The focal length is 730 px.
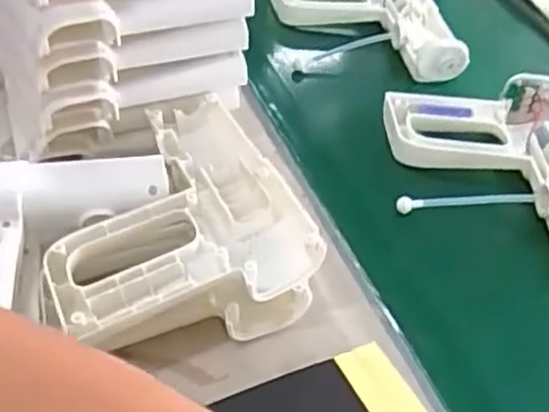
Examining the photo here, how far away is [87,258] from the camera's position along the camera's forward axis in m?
0.532

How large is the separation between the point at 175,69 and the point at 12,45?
0.141 metres

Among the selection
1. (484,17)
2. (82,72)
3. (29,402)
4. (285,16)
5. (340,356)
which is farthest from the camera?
(484,17)

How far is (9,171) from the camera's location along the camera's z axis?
53.9 cm

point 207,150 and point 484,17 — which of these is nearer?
point 207,150

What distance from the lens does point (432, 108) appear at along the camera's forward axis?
0.709m

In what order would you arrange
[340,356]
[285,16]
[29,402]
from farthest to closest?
[285,16]
[340,356]
[29,402]

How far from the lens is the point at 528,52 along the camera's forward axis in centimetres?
90.8

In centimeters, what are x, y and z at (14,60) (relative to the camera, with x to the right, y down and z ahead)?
(-21.8, -12.2, 61.0)

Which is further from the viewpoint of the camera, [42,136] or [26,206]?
[42,136]

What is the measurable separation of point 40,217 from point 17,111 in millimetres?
119

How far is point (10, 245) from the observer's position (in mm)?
522

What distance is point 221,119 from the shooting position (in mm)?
620

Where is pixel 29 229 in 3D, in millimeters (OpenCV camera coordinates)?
(-181, 18, 535)

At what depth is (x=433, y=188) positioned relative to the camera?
2.152 ft

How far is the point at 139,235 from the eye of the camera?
0.540 meters

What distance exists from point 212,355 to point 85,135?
0.220m

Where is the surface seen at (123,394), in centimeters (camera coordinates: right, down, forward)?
(-6.2, 7.8, 30.1)

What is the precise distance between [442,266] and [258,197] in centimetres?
18.2

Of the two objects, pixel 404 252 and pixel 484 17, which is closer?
pixel 404 252

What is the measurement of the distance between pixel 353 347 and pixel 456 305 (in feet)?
0.478

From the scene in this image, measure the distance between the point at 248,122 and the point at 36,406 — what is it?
408 millimetres

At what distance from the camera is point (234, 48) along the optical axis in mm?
613
